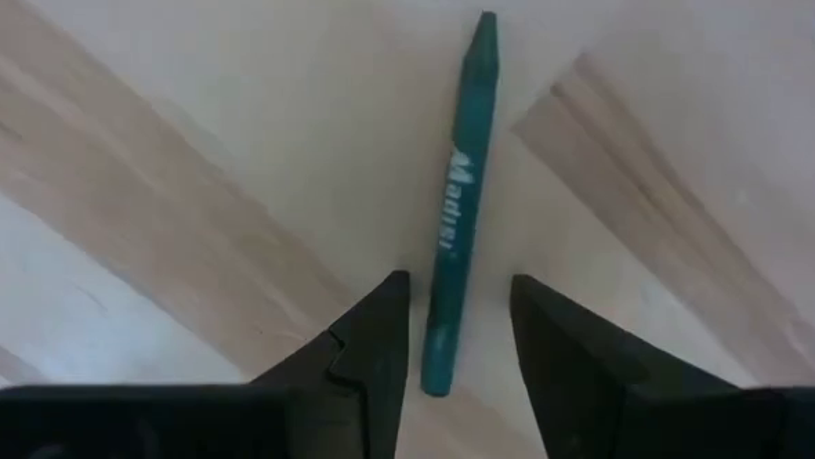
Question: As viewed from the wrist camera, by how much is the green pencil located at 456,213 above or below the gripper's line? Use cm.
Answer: Go 2.2 centimeters up.

